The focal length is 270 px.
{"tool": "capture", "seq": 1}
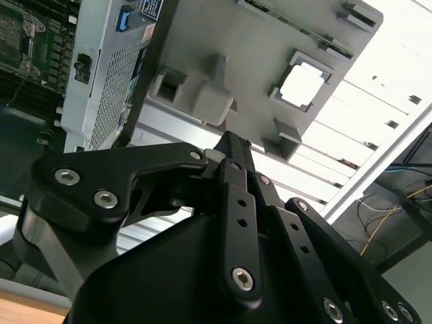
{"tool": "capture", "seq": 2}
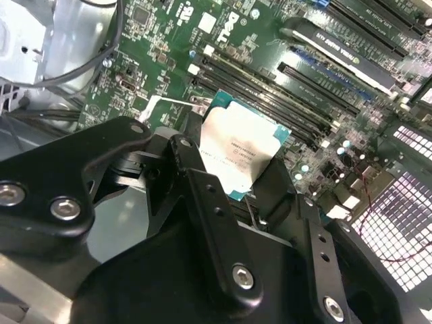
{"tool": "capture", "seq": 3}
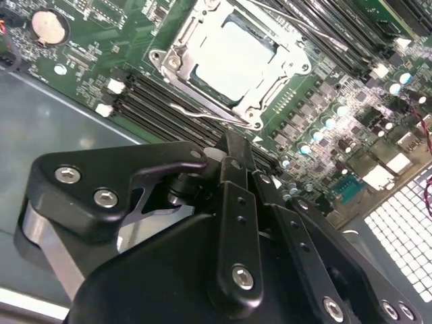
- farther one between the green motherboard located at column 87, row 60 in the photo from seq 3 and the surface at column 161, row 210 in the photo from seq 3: The green motherboard located at column 87, row 60 in the photo from seq 3.
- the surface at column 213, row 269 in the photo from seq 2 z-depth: 61 mm.
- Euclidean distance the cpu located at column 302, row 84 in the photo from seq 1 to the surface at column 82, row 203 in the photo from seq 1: 310 mm.
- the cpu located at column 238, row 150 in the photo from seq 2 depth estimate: 145 mm.
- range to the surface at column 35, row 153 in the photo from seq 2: 70 mm.
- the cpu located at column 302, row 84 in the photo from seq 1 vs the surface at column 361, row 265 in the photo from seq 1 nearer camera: The surface at column 361, row 265 in the photo from seq 1.
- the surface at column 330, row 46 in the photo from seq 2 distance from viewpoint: 178 mm.
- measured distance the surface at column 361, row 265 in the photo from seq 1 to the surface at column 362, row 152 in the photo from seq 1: 349 mm.
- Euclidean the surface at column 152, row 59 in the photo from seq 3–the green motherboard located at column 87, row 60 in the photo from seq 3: 48 mm.
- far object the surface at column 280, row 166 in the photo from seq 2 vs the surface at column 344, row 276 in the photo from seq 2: The surface at column 280, row 166 in the photo from seq 2.
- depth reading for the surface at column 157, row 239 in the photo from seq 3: 72 mm.
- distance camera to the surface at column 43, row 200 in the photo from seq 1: 67 mm.
